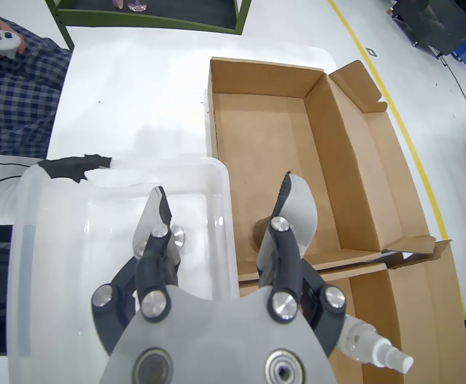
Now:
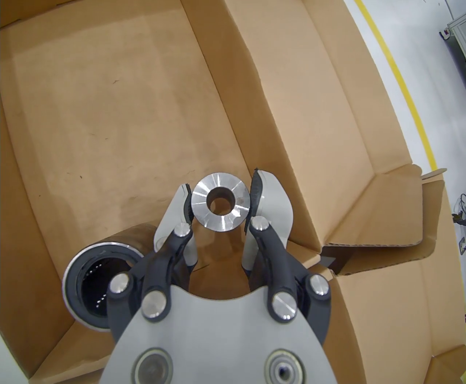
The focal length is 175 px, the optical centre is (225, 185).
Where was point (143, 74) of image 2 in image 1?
[284, 141]
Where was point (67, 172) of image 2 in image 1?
[239, 178]
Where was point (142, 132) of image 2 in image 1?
[280, 170]
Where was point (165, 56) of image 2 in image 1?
[295, 136]
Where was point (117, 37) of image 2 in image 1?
[274, 120]
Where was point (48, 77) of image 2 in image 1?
[239, 129]
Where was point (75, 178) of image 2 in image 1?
[242, 183]
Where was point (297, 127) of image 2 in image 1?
[370, 188]
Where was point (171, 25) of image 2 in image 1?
[300, 121]
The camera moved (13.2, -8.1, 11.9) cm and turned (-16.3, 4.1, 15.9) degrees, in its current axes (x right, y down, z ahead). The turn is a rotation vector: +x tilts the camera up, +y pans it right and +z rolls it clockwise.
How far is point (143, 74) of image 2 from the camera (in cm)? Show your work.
Match in image 1: (284, 141)
Lens distortion: small
With the camera's turn undone = (284, 141) rotated by (16.3, -4.1, -15.9) degrees = (254, 69)
Shift in x = 254 - 143 = 111 px
Pixels from centre = 254 - 225 = 29 px
Depth = (focal length · move right - pixels from centre · move ahead) / shift = (175 · 13.2 - 29 · 11.9) / 111 = (2310 - 345.1) / 111 = 1964.9 / 111 = 17.7 cm
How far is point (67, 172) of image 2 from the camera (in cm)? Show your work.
Match in image 1: (239, 178)
Lens distortion: small
With the camera's turn undone = (239, 178) rotated by (16.3, -4.1, -15.9) degrees = (217, 125)
Shift in x = 217 - 67 = 150 px
Pixels from centre = 217 - 225 = -8 px
Depth = (focal length · move right - pixels from centre · move ahead) / shift = (175 · 13.2 - (-8) · 11.9) / 150 = (2310 - (-95.2)) / 150 = 2405.2 / 150 = 16.0 cm
